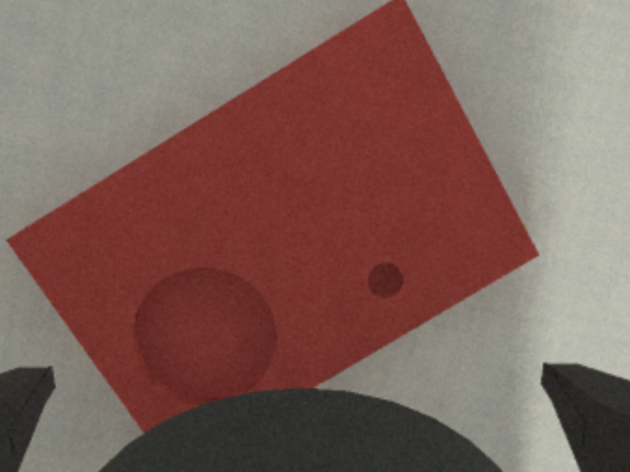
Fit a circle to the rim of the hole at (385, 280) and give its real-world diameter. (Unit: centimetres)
Around 1 cm.

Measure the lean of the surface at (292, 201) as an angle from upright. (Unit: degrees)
Around 90°.

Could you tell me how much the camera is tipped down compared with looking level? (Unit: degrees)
Around 81°.

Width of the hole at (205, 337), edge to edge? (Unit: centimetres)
Around 4 cm.

